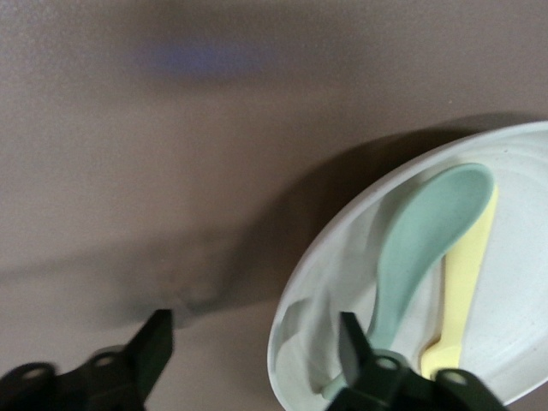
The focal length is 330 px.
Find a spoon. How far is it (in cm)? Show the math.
Position in the image: (443, 207)
Opposite edges: (374, 305), (472, 164)
Apparent size = sqrt((472 - 374)^2 + (305 - 164)^2) = 172 px
True size ≈ 8.0 cm
Distance from the camera = focal length * true size / apparent size = 330 * 8.0 / 172 = 15.3 cm
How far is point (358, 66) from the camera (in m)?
0.117
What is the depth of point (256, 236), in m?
0.143
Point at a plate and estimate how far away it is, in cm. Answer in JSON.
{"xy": [505, 347], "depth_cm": 21.4}
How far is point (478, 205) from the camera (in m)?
0.144
